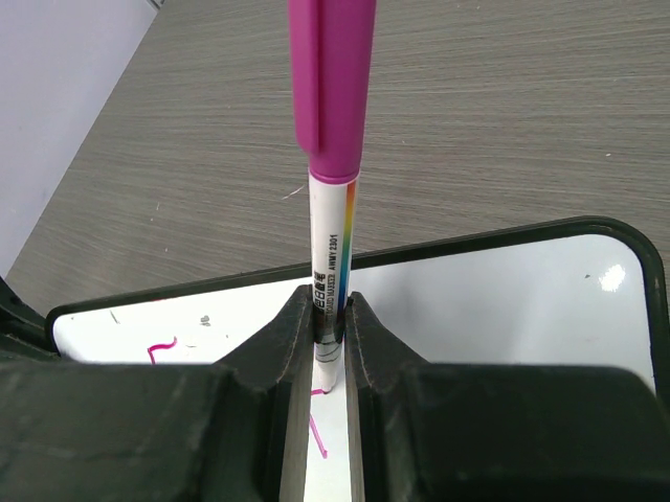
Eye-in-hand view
How much more distant from the viewpoint is point (36, 229) than point (410, 338), in cm?
42.4
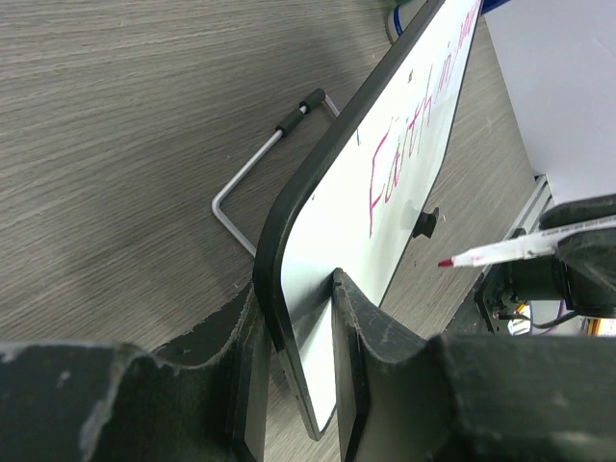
How much more distant from the viewpoint is point (407, 208) than point (374, 200), in cm?
9.8
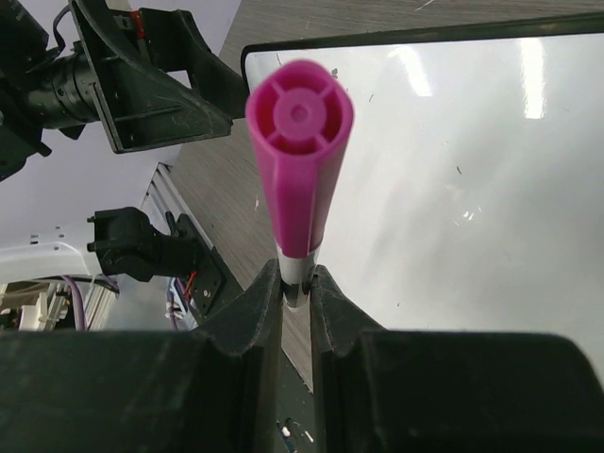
How much more distant from the viewpoint is point (122, 146) than point (239, 314), in cm?
16.9
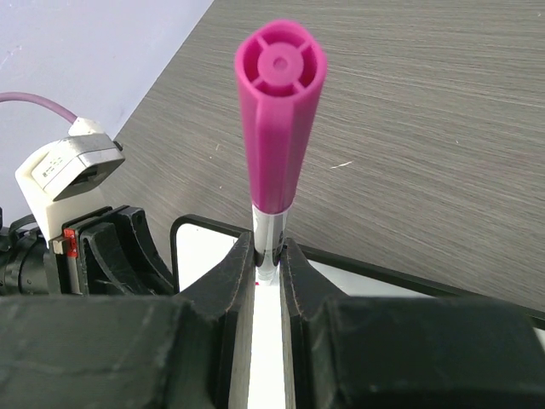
How much more distant from the viewpoint is point (231, 123) than point (263, 367), in cm?
26.0
